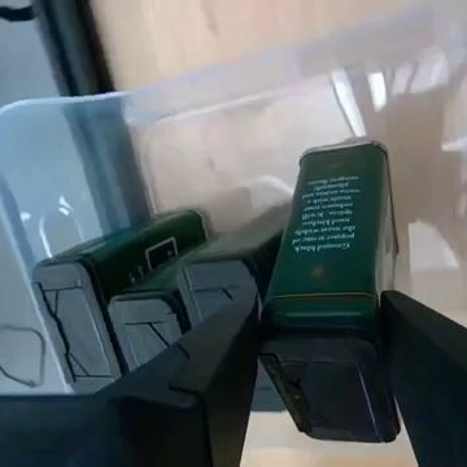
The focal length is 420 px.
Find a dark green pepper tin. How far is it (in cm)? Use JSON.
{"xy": [330, 247], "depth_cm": 10.9}
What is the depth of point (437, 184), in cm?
18.7
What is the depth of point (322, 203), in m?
0.12
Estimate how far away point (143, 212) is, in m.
0.22
